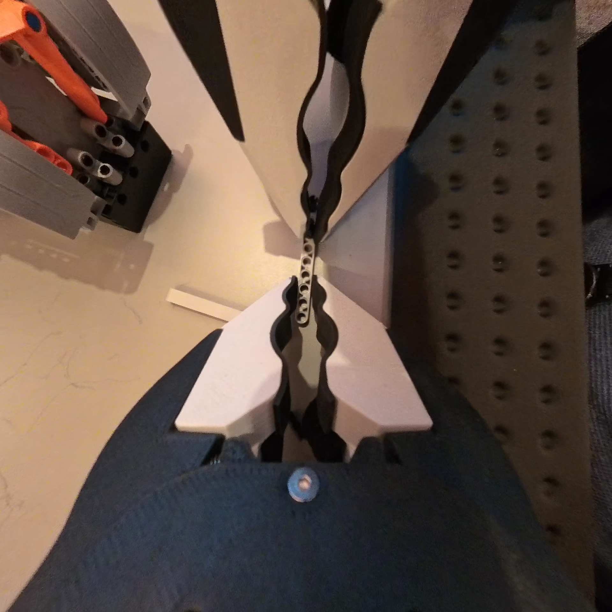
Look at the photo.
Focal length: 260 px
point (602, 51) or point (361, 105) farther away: point (602, 51)
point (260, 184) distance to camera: 0.161 meters
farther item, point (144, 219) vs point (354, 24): point (144, 219)
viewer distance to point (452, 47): 0.070 meters
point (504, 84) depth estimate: 0.145 meters
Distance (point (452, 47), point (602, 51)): 0.173 meters
